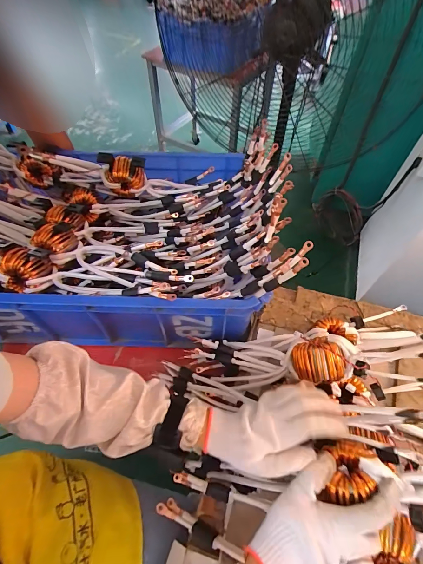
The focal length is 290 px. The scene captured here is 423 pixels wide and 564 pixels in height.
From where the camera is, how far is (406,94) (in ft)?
4.51

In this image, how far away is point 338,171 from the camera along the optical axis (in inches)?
72.88

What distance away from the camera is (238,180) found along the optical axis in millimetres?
617

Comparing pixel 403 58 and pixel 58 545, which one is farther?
pixel 403 58

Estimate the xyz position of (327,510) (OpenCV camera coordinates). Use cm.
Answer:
(12.5, 24.8, 31.2)

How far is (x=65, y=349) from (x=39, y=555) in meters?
0.29

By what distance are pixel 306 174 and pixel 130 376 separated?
1973 millimetres

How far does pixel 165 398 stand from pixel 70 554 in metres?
0.27

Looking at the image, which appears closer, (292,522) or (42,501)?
(292,522)

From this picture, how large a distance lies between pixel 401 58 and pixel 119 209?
1.47 metres

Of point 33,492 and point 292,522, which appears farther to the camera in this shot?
point 33,492

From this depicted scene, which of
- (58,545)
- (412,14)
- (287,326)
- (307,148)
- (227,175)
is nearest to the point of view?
(58,545)

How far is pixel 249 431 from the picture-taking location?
1.166 ft

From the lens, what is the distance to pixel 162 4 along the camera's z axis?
126.2cm

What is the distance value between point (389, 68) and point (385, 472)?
1673 millimetres

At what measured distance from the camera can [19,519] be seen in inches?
16.05

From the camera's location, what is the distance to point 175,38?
121.2cm

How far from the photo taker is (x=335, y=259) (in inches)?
65.00

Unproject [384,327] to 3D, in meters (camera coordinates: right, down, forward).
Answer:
(0.355, 0.093, 0.592)

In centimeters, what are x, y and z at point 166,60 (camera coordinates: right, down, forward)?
(-21.4, -104.6, 135.8)

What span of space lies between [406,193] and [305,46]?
0.77m

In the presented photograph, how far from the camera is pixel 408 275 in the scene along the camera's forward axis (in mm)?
1097

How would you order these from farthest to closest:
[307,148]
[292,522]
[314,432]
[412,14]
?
[307,148] > [412,14] > [314,432] > [292,522]
